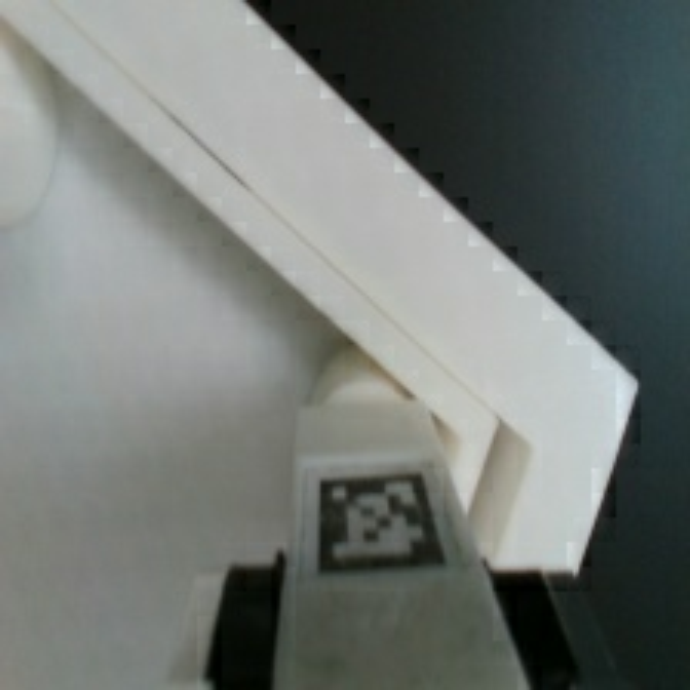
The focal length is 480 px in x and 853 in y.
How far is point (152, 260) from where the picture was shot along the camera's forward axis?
14.0cm

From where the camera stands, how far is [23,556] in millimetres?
149

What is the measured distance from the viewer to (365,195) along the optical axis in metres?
0.114

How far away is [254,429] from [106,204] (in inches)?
2.16

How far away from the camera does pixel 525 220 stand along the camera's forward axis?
143 mm

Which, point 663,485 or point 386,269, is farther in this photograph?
point 663,485

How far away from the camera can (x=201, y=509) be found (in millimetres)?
148

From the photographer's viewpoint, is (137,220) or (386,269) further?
(137,220)

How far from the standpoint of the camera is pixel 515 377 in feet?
0.394

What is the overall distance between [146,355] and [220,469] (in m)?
0.029

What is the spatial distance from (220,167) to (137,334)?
0.048 metres

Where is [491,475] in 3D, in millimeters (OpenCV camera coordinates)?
(37, 20, 126)

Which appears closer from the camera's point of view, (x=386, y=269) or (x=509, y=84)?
(x=386, y=269)

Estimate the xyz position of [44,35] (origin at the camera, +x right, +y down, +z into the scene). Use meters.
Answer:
(-0.068, -0.038, 0.109)

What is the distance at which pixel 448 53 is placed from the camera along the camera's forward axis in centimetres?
13.8

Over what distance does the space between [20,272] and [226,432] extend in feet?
0.209

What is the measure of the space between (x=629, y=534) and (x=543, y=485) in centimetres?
5.2

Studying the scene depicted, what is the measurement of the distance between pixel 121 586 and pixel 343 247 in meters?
0.095

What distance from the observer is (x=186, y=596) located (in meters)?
0.150

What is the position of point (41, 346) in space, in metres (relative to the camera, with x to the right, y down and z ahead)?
(-0.090, 0.001, 0.142)

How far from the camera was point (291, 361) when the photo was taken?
14.3 centimetres
